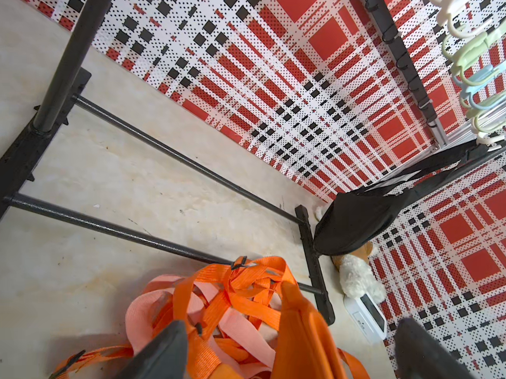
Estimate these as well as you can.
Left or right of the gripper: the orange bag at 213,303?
For the orange bag at 213,303, it's left.

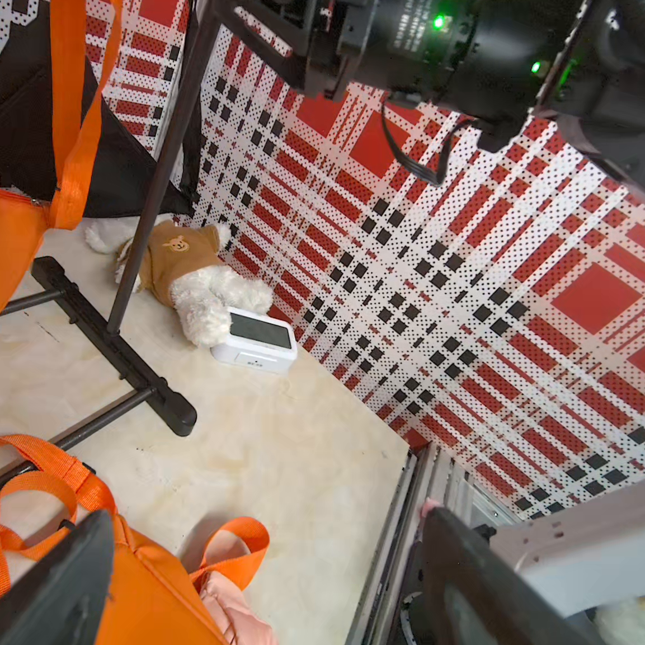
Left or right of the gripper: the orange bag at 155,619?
For the orange bag at 155,619, it's left.

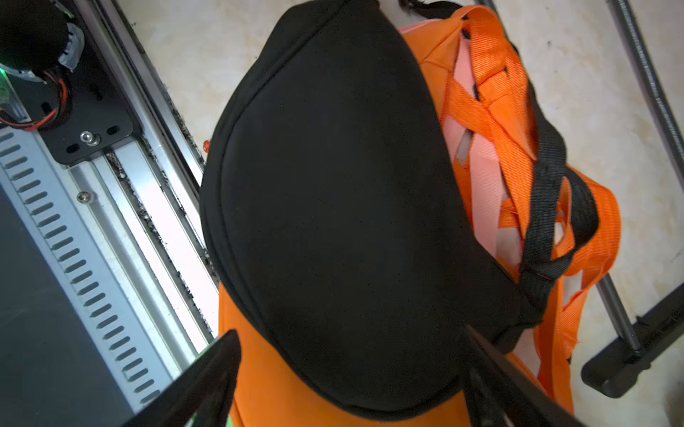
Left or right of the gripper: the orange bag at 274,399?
For the orange bag at 274,399, it's left.

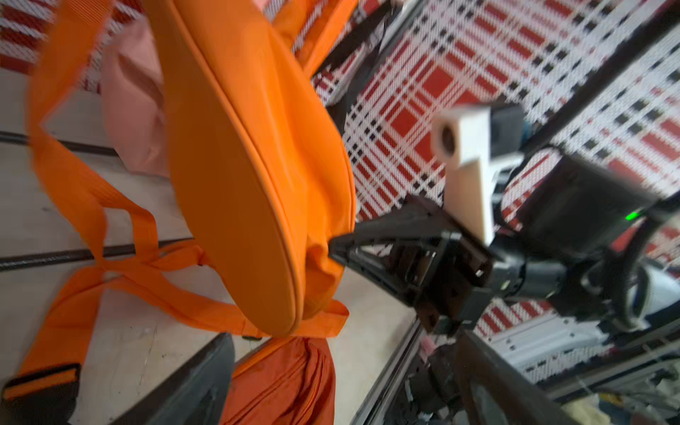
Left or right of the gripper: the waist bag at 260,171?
For the waist bag at 260,171, it's left.

